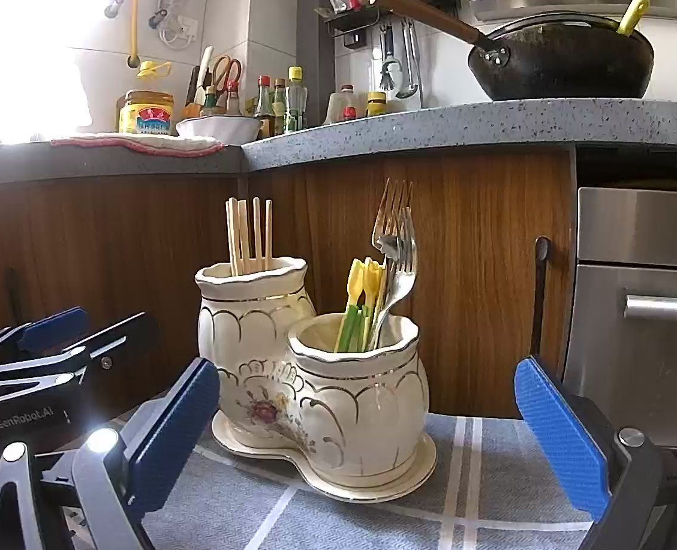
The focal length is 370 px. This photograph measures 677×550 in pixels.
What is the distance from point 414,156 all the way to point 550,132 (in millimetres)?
159

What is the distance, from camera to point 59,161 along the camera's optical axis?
313 millimetres

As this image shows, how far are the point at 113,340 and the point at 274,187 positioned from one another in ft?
1.389

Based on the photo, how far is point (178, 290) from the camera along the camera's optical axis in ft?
1.631

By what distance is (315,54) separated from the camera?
1004 millimetres

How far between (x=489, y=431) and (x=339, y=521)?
15.1 cm

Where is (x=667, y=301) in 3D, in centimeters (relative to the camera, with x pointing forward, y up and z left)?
(23.1, -2.8, -29.2)

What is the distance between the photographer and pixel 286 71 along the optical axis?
1.024m

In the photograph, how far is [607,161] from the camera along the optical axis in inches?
11.51

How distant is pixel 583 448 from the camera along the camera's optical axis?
6.4 cm

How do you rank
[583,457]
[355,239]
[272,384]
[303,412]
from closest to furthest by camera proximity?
[583,457]
[303,412]
[272,384]
[355,239]

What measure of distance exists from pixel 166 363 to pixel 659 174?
66.8 cm

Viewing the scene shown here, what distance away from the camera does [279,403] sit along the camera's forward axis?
0.225 metres

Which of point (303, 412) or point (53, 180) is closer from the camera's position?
point (303, 412)

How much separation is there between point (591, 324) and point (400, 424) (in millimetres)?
254

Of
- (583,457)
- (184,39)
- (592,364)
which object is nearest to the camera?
(583,457)

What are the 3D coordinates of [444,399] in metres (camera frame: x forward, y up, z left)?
(0.433, -0.158, -0.131)

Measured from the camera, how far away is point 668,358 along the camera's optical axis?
261 millimetres

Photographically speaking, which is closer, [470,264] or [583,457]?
[583,457]

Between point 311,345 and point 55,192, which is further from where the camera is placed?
point 55,192

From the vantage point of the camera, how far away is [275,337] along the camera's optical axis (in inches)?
9.20

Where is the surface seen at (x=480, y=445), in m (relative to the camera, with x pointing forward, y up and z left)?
(0.261, -0.139, -0.112)

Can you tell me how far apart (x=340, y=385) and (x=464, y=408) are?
0.291m
